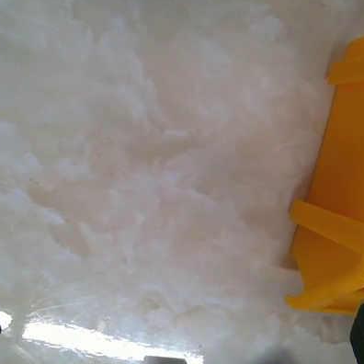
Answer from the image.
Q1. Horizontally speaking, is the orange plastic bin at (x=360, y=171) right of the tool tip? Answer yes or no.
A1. yes

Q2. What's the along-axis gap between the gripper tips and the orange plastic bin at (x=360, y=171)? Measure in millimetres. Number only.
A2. 107

